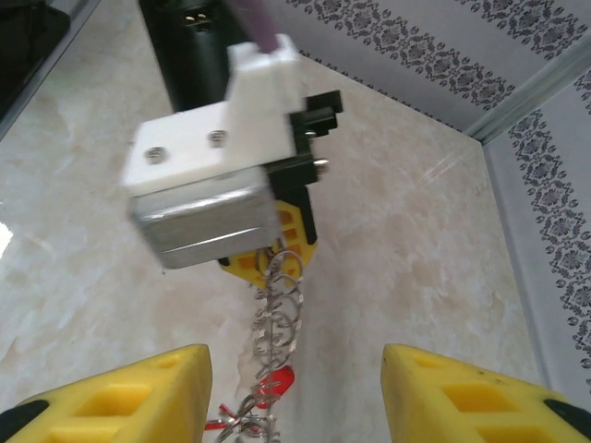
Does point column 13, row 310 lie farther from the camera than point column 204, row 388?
Yes
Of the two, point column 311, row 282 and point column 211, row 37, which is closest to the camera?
The closer one is point column 211, row 37.
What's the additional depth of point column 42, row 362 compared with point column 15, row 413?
I'd say 21.7 centimetres.
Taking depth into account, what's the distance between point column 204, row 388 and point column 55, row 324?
My estimate is 27.2 centimetres.
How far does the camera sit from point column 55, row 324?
About 29.3 centimetres from the camera.
